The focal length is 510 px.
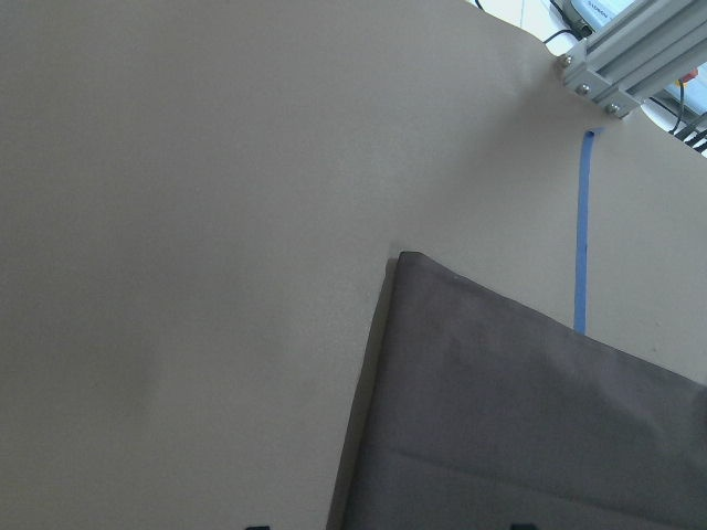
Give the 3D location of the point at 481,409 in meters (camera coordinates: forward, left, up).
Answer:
(0.287, -0.071, -0.079)

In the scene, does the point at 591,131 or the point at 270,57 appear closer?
the point at 270,57

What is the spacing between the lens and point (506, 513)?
0.274 meters

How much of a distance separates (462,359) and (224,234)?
0.147 metres

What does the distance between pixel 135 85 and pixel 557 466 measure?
0.310 meters

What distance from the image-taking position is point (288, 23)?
0.309m

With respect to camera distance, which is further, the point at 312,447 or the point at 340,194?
the point at 340,194

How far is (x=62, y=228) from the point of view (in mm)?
222

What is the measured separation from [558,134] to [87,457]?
0.367m

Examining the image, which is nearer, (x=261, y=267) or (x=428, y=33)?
(x=261, y=267)

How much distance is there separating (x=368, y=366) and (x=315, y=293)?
0.047 meters

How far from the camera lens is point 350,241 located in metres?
0.283

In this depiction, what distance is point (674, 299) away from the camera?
1.291 feet

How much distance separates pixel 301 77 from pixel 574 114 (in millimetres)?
231

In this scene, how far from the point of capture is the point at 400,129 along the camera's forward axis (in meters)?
0.323

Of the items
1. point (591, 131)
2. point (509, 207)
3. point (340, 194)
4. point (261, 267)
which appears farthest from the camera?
point (591, 131)

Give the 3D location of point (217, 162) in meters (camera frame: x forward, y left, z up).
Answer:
(0.262, 0.070, 0.054)

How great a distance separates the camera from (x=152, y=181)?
9.65 inches

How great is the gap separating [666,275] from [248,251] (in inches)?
12.97

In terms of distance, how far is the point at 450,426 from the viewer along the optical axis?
27.4cm

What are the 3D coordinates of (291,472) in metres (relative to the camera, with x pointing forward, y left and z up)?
(0.233, 0.029, -0.092)

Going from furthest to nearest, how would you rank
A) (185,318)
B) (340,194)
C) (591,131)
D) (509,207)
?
(591,131) → (509,207) → (340,194) → (185,318)

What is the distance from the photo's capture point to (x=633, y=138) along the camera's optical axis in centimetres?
43.4
